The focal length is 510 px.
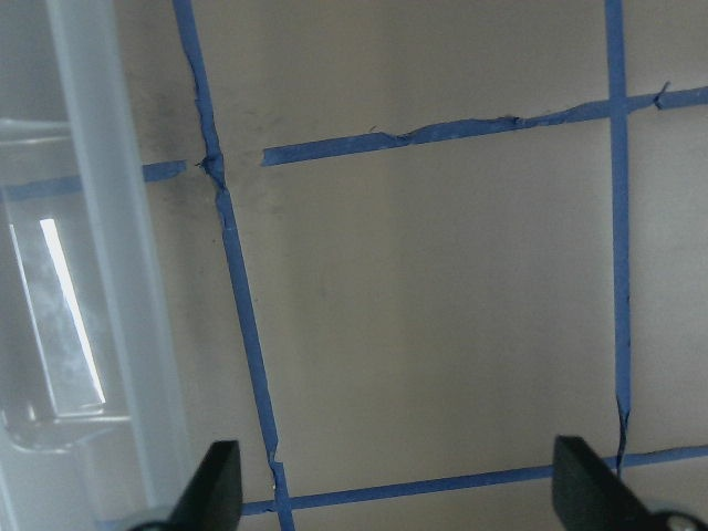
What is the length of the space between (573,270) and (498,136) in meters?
0.098

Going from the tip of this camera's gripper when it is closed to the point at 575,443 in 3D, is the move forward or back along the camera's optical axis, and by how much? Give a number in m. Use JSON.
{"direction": "back", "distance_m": 0.022}

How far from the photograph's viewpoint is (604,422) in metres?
0.349

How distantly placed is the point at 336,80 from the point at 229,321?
16.3 cm

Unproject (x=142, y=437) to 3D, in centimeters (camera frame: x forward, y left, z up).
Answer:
(35.0, 15.0, -12.0)

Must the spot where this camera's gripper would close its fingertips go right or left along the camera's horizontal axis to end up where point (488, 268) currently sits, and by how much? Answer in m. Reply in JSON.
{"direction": "right", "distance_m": 0.070}

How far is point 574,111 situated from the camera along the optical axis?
0.984ft

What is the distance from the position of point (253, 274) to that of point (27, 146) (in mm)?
153

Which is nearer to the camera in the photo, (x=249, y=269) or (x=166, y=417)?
(x=249, y=269)

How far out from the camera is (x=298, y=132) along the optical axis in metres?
0.301

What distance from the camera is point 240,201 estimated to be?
0.311m

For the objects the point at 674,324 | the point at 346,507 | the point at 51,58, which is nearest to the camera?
the point at 51,58

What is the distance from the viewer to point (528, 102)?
0.298 meters

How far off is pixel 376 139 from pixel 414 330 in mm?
123

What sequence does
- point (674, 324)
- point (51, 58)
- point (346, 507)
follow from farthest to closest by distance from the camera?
1. point (346, 507)
2. point (674, 324)
3. point (51, 58)

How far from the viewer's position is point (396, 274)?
32.3cm

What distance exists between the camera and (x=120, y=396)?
342 millimetres

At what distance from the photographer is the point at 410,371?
0.339 m

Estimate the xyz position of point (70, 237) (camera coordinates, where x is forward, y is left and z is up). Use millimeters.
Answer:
(315, 180, 15)

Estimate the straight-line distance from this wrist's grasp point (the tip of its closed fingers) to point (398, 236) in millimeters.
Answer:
175

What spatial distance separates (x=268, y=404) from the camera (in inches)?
13.55

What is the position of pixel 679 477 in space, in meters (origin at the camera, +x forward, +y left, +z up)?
(0.360, -0.226, -0.153)

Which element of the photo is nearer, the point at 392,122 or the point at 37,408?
the point at 392,122

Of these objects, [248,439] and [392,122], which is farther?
[248,439]

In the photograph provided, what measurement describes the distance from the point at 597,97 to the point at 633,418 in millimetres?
215

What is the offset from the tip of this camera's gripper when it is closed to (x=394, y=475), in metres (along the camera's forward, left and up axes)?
(0.198, -0.013, -0.089)
